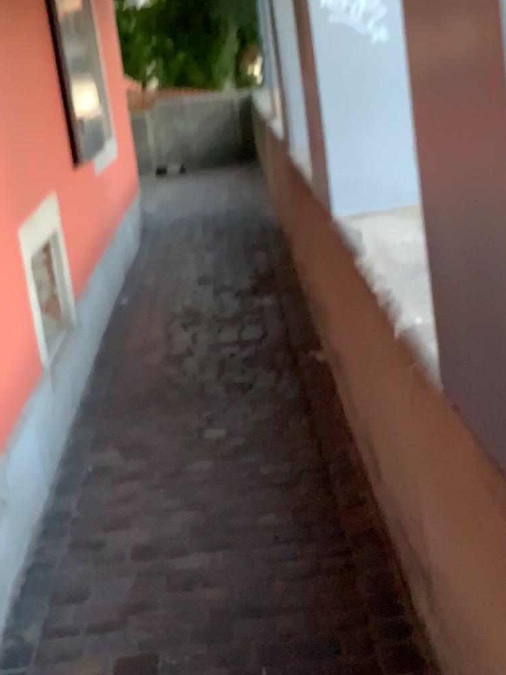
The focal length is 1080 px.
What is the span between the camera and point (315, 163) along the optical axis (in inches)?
135

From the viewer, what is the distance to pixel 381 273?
9.43ft

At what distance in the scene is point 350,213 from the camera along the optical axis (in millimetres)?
3256

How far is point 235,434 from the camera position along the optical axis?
3.61m

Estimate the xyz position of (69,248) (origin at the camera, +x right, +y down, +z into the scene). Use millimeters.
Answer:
(-800, -387, 4672)

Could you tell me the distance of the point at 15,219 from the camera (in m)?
3.42

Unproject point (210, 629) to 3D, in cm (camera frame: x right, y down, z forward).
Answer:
(-10, 67, 247)

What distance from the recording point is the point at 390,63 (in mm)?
3286

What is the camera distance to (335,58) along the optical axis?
11.1 ft

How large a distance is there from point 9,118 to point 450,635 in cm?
231

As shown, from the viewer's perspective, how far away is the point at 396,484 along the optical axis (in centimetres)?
276

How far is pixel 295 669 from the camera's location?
2.29 metres

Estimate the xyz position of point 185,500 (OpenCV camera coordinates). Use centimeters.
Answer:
(-20, 48, 316)

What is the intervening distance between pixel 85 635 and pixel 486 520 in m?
1.26
